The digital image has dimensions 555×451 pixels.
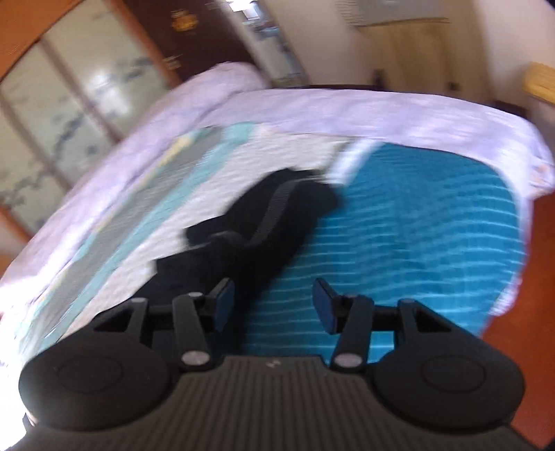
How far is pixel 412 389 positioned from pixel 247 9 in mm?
3205

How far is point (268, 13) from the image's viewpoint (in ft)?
5.420

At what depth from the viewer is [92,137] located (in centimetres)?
172.3

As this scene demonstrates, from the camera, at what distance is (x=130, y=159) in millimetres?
915

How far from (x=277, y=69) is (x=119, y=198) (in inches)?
100.26

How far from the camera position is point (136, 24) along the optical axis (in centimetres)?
148.6

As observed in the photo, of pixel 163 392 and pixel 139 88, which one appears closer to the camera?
pixel 163 392

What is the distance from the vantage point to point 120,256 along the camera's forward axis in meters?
0.406

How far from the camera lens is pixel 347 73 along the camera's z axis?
160.8cm

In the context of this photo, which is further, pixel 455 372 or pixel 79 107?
pixel 79 107

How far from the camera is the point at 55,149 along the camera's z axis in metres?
1.568

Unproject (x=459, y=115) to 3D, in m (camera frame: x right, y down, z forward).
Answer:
(0.285, -0.165, 0.295)

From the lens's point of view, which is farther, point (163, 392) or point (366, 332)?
point (366, 332)

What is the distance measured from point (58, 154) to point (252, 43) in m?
2.221

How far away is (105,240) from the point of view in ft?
1.693

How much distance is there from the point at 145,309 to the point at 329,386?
6.5 centimetres

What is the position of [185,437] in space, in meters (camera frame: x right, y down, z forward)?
(-0.015, 0.038, 0.032)

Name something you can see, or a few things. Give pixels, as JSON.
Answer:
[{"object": "pants", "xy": [264, 215]}]
